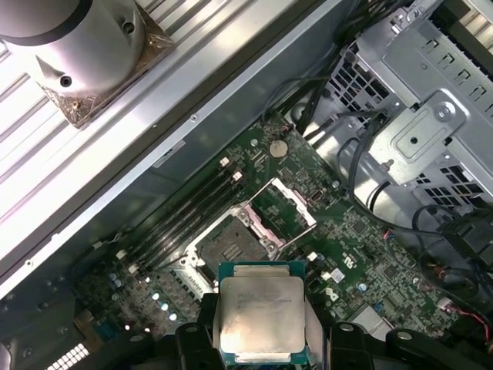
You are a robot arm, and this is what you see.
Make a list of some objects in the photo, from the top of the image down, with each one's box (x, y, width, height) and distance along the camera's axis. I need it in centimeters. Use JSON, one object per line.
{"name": "black cable", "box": [296, 46, 47, 89], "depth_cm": 35.2}
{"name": "black cable", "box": [260, 75, 71, 48], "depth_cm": 31.1}
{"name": "black cable", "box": [277, 80, 40, 36], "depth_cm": 35.8}
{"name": "metal drive bracket", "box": [370, 91, 97, 93], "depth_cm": 26.1}
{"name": "black cable", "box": [304, 111, 77, 30], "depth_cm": 35.7}
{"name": "green motherboard", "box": [74, 117, 380, 219], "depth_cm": 33.8}
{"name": "black cable", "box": [336, 137, 24, 47], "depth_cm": 31.2}
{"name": "black cable", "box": [368, 180, 23, 33], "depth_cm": 33.9}
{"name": "black cable", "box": [411, 204, 48, 47], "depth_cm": 32.0}
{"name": "black cable", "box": [384, 237, 36, 36], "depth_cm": 32.6}
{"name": "black cable", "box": [470, 260, 23, 40], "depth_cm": 25.4}
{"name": "black cable", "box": [443, 268, 36, 31], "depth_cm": 30.8}

